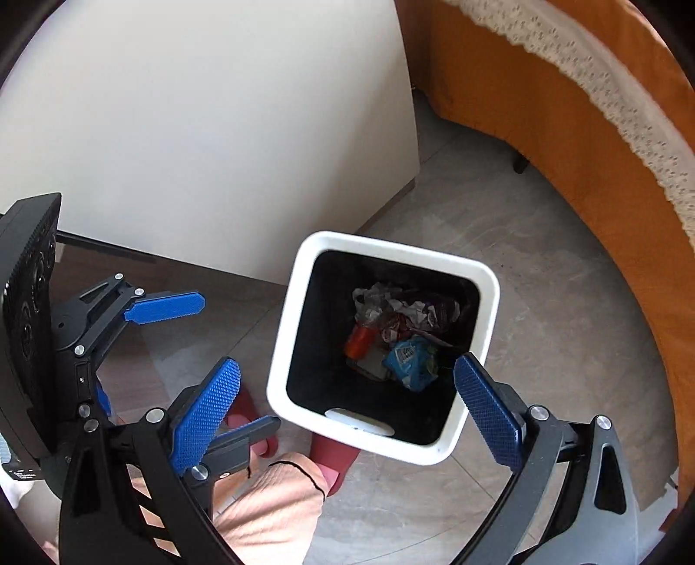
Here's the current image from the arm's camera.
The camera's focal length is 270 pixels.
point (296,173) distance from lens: 26.4 centimeters
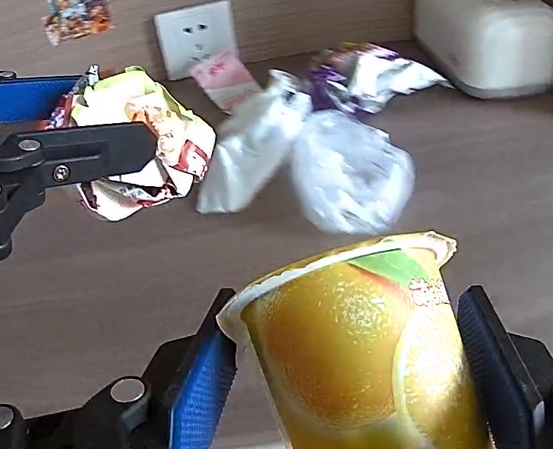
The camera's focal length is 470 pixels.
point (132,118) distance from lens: 16.1 centimeters
